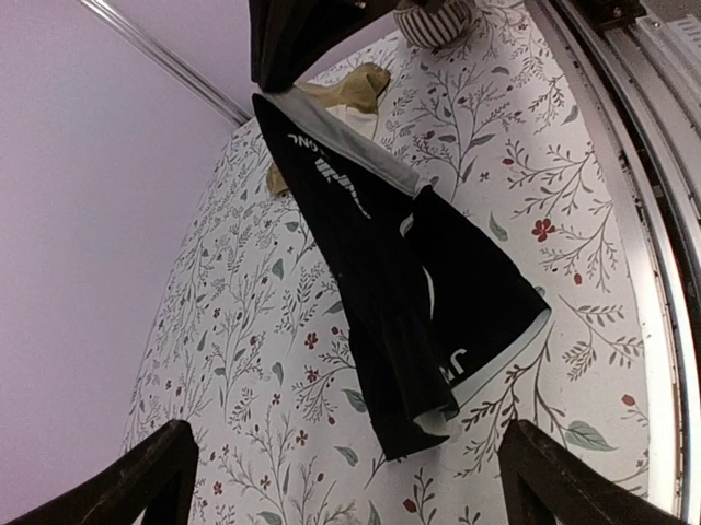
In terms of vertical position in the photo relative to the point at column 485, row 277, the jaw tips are further down.
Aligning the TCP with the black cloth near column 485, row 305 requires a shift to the right.
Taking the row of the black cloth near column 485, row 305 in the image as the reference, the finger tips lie below it.
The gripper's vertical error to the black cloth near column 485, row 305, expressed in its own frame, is 2.0 inches down.
